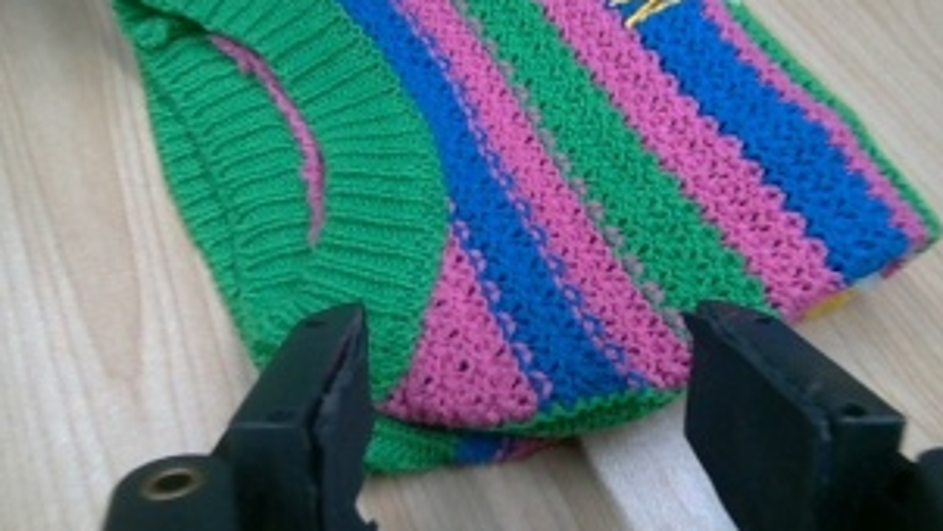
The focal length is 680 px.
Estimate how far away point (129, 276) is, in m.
0.139
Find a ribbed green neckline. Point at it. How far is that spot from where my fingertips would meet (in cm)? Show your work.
Where the fingertips would meet: pixel (527, 342), depth ~ 11.2 cm
Ribbed green neckline: pixel (285, 163), depth ~ 13.5 cm
Forward = object depth - fingertip depth = 13.5 - 11.2 = 2.3 cm
Right of the fingertips ~ -4.6 cm
Down from the fingertips ~ -3.4 cm
Straight-line distance = sqrt(forward**2 + right**2 + down**2) = sqrt(2.3**2 + (-4.6)**2 + (-3.4)**2) = 6.2 cm
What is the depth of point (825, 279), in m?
0.117
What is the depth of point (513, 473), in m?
0.129
